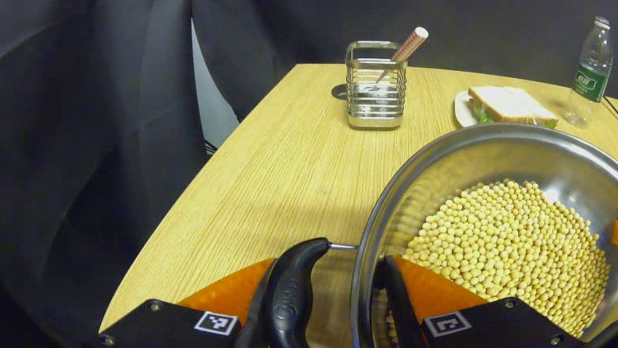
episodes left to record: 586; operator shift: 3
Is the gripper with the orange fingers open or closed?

The gripper is open, with its fingers apart.

The surface at (x=381, y=322) vs the steel pot at (x=496, y=155): is the first one farther from the camera?

no

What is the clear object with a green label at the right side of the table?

A plastic bottle

The surface at (x=380, y=100) — depth? Reply in plain English.

The scene depth at the surface at (x=380, y=100) is 25.3 cm.

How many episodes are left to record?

586 episodes

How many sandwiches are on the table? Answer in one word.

One

